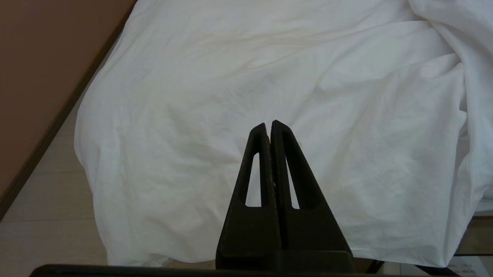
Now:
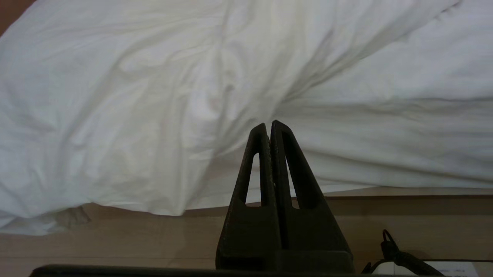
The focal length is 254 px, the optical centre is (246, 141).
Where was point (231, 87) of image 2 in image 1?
out of view
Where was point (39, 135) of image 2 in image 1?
[213, 167]
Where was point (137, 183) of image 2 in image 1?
[375, 227]
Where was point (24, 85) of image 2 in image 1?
[198, 109]
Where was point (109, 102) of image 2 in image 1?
[309, 126]
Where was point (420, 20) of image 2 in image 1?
out of view
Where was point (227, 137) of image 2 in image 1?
out of view
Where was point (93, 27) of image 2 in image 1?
[248, 37]
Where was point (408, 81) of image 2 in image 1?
out of view
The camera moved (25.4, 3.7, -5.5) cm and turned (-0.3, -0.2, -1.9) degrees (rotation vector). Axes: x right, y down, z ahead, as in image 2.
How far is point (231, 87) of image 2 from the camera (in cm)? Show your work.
Match in image 1: out of view, so can't triangulate
Depth by eye ≈ 26.0 cm
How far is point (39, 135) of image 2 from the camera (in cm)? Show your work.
Match in image 1: (213, 167)
Lens distortion: small
Corrected for the turn = (213, 167) rotated by (0.3, 0.2, 1.9) degrees = (213, 165)
Shift in x = 213 − 39 = 174 px
Pixels from centre = 213 − 246 = -33 px
Depth = (focal length × move right − pixels from centre × move ahead) / shift = (254 × 25.4 − (-33) × (-5.5)) / 174 = (6451.6 − 181.5) / 174 = 6270.1 / 174 = 36.0 cm
